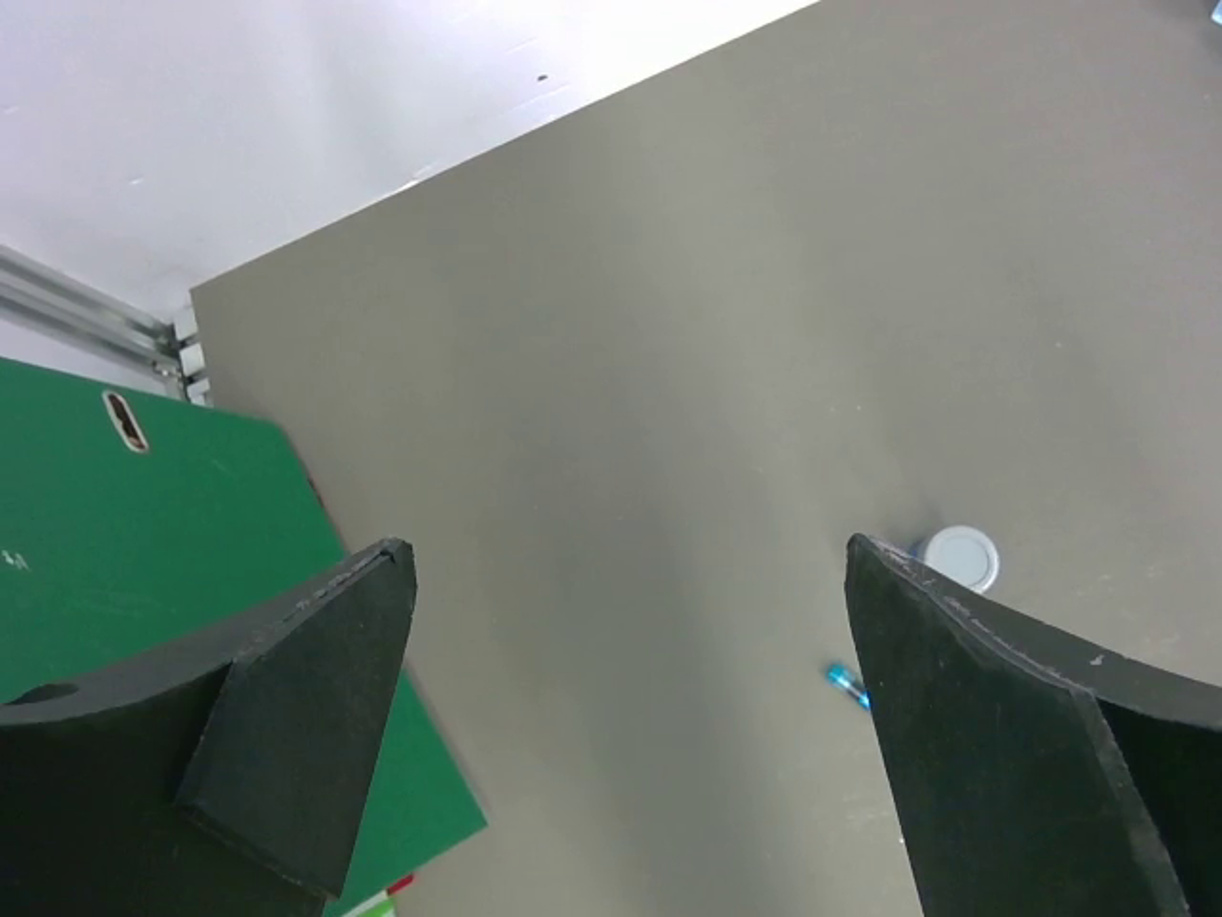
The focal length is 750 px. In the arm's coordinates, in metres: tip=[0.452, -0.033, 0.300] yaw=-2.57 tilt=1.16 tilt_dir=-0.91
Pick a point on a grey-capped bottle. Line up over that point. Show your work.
Grey-capped bottle: at (961, 556)
Spot straight below the gripper: (733, 629)
Gap right in the picture ≈ 0.108 m
Gap up in the picture ≈ 0.027 m
Picture right, in the arm's axes = (cos(yaw), sin(yaw)) = (cos(-2.57), sin(-2.57)) = (-0.841, -0.541)
Picture up, in the arm's axes = (-sin(yaw), cos(yaw)) = (0.541, -0.841)
Move = gap right · picture right + gap up · picture up = 0.108 · (-0.841, -0.541) + 0.027 · (0.541, -0.841) = (-0.076, -0.081) m
Goal = tip + move = (0.452, -0.033) + (-0.076, -0.081) = (0.376, -0.114) m
Length of the move = √((-0.076)² + (-0.081)²) = 0.111 m
Lined up before the move (within 0.02 m)? 0.111 ≥ 0.02, so no
